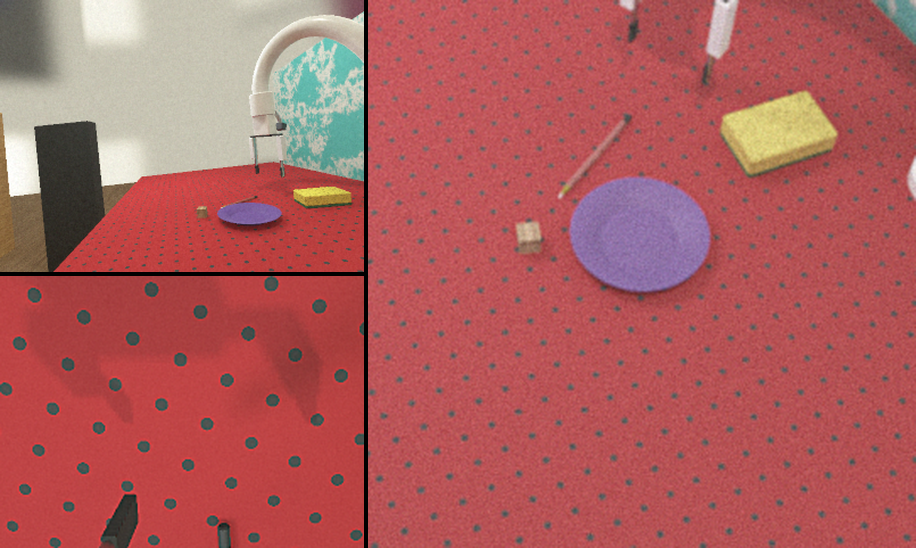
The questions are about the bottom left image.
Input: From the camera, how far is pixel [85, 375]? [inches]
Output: Pixel [85, 375] sits about 8.4 in away.
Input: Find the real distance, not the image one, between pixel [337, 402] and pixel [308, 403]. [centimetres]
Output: 1.7 cm
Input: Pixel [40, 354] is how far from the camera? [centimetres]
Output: That's 21.2 cm.
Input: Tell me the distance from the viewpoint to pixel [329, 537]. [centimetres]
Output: Maybe 22.2 cm.
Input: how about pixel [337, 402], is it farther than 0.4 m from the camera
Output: no
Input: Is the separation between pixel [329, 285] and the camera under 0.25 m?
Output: yes
